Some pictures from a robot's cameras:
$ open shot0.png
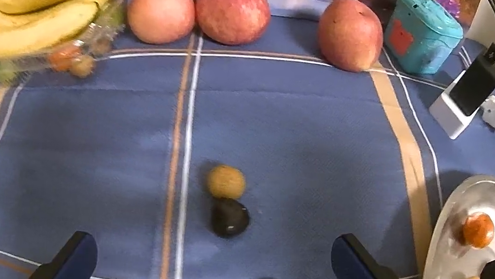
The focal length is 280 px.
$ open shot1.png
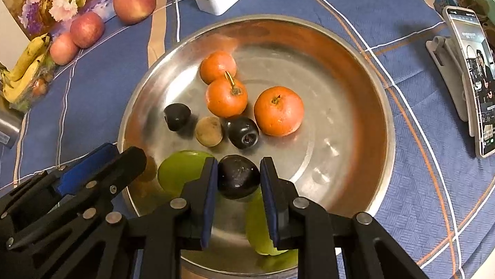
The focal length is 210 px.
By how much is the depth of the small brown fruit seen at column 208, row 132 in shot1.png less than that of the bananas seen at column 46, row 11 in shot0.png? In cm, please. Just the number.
6.8

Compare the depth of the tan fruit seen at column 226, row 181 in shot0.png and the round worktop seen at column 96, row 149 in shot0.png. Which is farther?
round worktop

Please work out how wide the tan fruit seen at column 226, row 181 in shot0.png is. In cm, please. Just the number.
2.8

